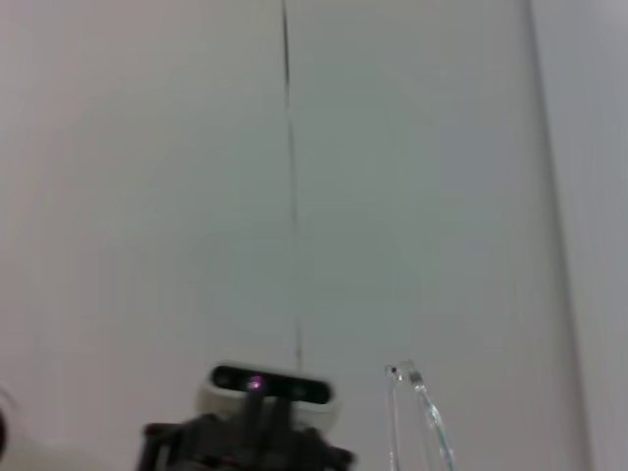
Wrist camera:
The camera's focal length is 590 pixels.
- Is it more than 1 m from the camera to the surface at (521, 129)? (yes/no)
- no
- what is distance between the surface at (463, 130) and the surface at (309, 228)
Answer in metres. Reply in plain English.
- It comes to 0.246 m.
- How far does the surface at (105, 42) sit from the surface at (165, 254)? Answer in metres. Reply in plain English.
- 0.286 m or so.
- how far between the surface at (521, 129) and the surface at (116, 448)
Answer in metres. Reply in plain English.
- It's about 0.654 m.
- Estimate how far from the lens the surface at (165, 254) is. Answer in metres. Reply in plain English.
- Roughly 0.754 m.
